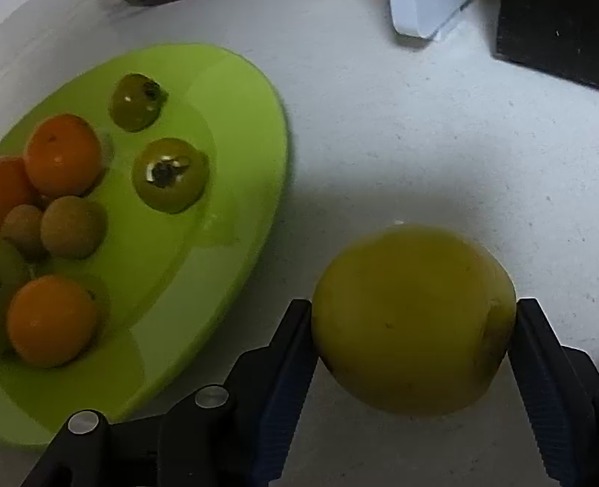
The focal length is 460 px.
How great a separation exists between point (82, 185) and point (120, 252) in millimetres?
42

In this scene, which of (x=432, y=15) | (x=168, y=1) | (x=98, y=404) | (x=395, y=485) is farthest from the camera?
(x=168, y=1)

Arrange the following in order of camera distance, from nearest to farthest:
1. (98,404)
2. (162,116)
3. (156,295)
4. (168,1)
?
(98,404) → (156,295) → (162,116) → (168,1)

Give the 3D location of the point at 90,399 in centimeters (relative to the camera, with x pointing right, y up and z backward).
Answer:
(-7.5, -5.4, -14.1)

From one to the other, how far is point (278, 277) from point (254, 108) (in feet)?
0.24

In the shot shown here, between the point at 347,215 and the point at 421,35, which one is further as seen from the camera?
the point at 421,35

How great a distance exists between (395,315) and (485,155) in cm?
10.7

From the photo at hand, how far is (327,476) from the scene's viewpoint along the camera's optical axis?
0.410ft

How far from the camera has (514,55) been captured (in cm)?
18.8

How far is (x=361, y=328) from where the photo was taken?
0.314 feet

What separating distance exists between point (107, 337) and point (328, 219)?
9.8 cm

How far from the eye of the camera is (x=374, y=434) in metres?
0.13

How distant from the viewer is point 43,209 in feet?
0.68

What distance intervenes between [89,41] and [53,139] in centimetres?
20.7

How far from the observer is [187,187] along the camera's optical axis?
0.18 metres

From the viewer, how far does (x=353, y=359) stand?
0.10m

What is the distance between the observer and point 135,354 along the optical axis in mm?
147

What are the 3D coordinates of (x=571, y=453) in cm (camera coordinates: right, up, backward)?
(4.2, -3.7, -6.0)

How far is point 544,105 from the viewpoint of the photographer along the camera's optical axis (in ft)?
0.57

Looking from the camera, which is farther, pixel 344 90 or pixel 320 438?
pixel 344 90

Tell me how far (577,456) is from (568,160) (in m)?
0.14

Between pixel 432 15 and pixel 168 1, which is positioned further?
pixel 168 1

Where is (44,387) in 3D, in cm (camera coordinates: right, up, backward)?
(-10.2, -5.7, -15.2)
